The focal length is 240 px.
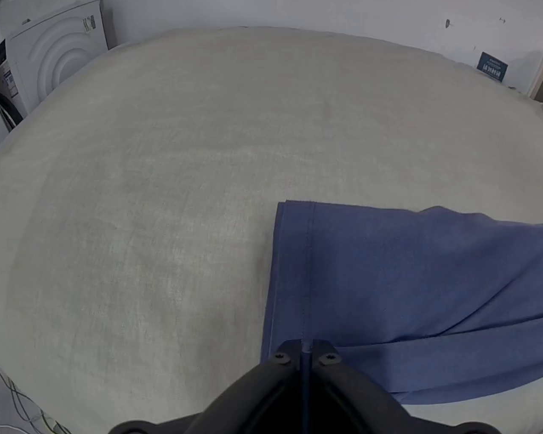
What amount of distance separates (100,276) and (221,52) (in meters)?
0.50

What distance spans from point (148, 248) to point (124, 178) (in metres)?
0.09

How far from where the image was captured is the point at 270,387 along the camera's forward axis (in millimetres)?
68

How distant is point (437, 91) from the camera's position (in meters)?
0.35

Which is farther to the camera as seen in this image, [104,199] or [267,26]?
[267,26]

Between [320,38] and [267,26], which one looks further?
[267,26]

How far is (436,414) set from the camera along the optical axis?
8.5cm

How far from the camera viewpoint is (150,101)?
0.30 meters

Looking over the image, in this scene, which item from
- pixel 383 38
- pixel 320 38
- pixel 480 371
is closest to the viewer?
pixel 480 371

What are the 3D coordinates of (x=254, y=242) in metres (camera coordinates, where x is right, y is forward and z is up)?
(-0.011, 0.156, -0.016)

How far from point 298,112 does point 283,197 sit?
0.13 meters

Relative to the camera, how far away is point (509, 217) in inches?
6.55

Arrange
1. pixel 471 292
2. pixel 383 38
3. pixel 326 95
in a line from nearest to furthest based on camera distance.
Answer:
1. pixel 471 292
2. pixel 326 95
3. pixel 383 38

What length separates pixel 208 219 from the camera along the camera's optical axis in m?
0.17

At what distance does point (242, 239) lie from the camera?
15.8 cm

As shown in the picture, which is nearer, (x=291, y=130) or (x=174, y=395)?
(x=174, y=395)

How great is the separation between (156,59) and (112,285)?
1.909 ft

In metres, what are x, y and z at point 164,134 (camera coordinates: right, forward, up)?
(-0.119, 0.241, 0.090)

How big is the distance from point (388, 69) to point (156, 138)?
0.45 metres

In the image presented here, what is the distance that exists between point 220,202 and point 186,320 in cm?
8.7

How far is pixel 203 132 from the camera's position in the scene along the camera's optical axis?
238mm

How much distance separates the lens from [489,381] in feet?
0.28

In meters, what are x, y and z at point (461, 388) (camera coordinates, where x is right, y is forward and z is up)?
(0.112, 0.088, -0.103)
